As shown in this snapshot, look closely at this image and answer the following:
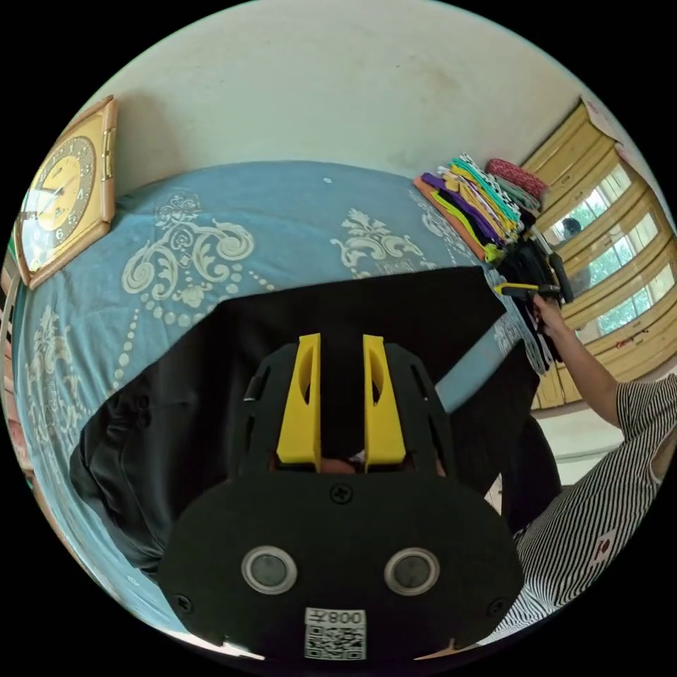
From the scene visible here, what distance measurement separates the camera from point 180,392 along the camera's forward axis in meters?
0.261

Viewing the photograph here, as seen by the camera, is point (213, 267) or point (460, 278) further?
point (460, 278)

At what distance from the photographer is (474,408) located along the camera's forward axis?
478mm

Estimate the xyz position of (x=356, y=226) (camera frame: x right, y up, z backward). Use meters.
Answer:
(0.052, 0.377, -0.571)

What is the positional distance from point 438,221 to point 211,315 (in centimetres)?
105.3

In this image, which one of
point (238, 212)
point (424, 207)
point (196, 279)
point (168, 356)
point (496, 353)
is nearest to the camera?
point (168, 356)

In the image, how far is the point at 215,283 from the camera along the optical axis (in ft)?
1.194

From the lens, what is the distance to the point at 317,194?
0.564 meters

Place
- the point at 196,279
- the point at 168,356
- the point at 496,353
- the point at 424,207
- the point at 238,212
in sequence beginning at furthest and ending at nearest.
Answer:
the point at 424,207, the point at 496,353, the point at 238,212, the point at 196,279, the point at 168,356

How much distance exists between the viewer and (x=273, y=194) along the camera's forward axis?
50.0 cm

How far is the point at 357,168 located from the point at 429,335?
0.878 meters

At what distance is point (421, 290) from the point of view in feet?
1.782

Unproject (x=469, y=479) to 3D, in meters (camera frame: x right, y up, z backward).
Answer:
(0.363, -0.381, -0.409)

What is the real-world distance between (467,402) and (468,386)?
55 millimetres

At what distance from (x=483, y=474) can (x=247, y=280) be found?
822mm

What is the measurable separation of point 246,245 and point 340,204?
1.213 feet

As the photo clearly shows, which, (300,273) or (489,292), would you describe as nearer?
(300,273)

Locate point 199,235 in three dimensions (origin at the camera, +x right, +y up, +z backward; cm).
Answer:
(-35.4, 27.1, -37.9)

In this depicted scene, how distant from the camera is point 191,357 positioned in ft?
0.950

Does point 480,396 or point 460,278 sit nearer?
point 480,396

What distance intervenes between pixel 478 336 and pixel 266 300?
2.182 feet

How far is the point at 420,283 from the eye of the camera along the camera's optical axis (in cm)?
55.5

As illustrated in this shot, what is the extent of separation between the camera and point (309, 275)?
0.449 m
